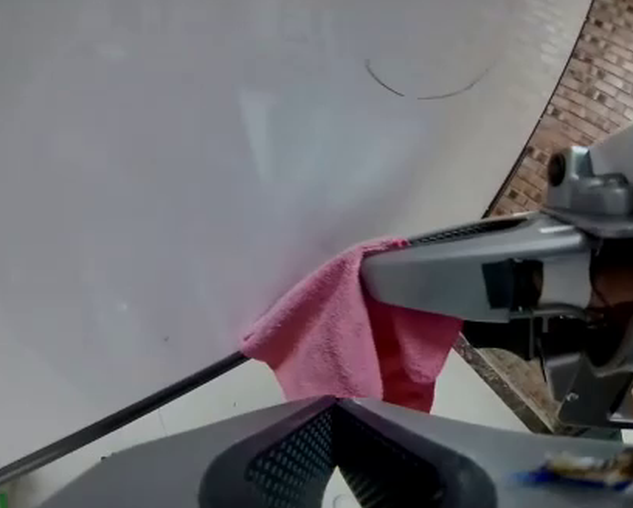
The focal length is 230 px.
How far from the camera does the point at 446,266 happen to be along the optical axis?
8.2 centimetres

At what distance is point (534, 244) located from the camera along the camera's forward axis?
60 millimetres

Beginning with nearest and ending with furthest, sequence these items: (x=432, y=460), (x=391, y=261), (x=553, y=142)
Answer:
(x=432, y=460)
(x=391, y=261)
(x=553, y=142)

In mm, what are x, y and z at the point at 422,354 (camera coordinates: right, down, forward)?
(55, 53, 108)

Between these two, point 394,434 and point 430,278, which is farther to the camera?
point 430,278

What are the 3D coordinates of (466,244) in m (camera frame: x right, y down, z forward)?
(0.056, -0.005, 0.078)

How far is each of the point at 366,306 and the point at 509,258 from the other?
0.240 ft

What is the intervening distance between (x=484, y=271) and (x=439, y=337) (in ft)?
0.17

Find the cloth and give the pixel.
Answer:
(343, 340)

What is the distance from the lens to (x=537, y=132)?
798 millimetres

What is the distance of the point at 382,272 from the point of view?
4.19 inches

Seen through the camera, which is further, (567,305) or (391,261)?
(391,261)

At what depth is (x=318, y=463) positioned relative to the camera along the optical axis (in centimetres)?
8.1

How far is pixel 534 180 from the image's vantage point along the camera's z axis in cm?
84.8

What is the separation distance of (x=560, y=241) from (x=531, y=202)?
4.246 ft

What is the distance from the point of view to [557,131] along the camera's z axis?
71.8 centimetres

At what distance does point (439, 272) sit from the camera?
85mm
